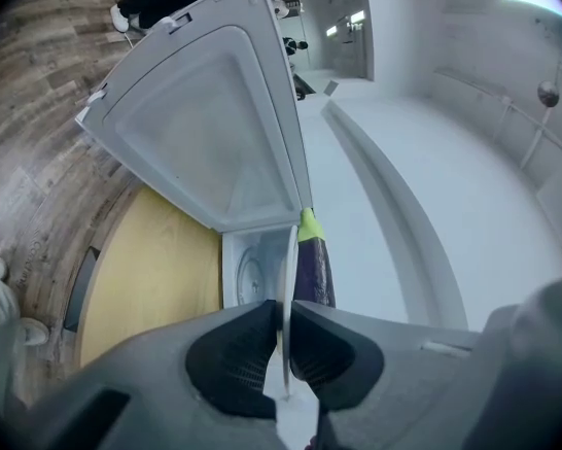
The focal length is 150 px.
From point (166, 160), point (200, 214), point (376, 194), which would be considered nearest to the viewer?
point (166, 160)

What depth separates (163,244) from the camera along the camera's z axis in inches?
8.99

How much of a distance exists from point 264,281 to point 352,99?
94.11 inches

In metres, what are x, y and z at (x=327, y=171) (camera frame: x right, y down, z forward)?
(0.341, -0.392, 1.075)

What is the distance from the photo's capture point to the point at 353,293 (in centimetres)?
58.6

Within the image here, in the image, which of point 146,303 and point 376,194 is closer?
point 146,303

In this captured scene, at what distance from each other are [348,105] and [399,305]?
2.007 m

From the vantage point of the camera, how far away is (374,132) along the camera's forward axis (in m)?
1.001

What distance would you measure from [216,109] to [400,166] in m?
0.986

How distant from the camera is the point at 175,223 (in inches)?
10.38

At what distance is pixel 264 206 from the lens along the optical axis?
0.295 metres

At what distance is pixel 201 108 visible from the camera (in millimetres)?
123

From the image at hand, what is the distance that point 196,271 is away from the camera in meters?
0.296

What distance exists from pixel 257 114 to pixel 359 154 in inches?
49.81

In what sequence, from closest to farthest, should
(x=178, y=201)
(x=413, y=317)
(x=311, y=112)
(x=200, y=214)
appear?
(x=178, y=201), (x=200, y=214), (x=413, y=317), (x=311, y=112)

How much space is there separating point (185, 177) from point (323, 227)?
713 millimetres

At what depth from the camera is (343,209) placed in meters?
0.849

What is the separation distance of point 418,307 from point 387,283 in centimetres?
17.3

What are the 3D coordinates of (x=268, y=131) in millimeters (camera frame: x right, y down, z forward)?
(-14, -102, 154)

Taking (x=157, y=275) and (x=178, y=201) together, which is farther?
(x=178, y=201)

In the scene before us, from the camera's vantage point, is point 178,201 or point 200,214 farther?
point 200,214

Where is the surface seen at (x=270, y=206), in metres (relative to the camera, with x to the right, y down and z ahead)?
(-0.021, -0.036, 0.295)

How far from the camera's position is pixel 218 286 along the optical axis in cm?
35.4
